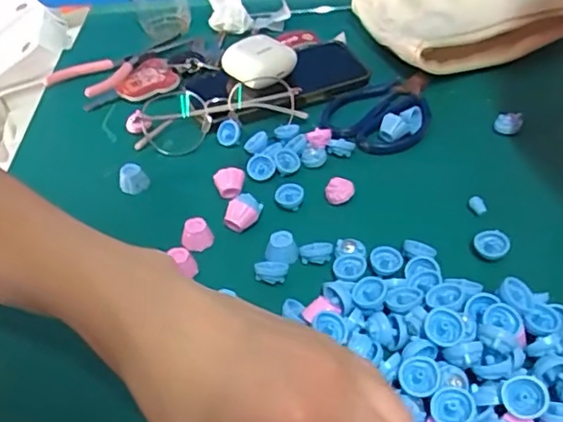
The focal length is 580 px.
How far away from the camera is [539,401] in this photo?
0.252 metres

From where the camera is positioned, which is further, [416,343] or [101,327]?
[416,343]

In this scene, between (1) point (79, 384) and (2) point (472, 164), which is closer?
(1) point (79, 384)

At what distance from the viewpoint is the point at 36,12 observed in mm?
804

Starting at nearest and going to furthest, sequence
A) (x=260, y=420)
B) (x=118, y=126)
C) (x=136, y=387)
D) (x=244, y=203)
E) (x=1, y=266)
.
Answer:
(x=260, y=420), (x=136, y=387), (x=1, y=266), (x=244, y=203), (x=118, y=126)

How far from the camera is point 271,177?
41.4 cm

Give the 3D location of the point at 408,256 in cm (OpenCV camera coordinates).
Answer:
(7.5, 2.7, 34.1)

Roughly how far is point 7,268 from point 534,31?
453 mm

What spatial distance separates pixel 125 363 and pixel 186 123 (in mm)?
282

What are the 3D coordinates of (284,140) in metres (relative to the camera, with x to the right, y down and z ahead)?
(0.003, -0.050, 0.432)

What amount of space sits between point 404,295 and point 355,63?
0.271m

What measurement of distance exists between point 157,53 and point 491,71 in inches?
11.61

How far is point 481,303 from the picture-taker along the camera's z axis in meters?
0.296

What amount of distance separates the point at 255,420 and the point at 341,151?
275 mm

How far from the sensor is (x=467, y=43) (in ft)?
1.566

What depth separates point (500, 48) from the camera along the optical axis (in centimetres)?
49.9

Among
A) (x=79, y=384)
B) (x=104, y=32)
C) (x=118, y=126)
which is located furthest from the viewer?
(x=104, y=32)

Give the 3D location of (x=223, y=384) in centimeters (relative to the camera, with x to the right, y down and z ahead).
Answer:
(-1.9, 5.7, 18.4)

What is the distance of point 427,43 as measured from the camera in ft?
1.523

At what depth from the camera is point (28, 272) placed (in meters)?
0.247

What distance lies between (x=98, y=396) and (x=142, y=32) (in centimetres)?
42.1

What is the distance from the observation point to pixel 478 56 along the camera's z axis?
1.632 ft

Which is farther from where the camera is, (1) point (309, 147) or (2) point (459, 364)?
(1) point (309, 147)
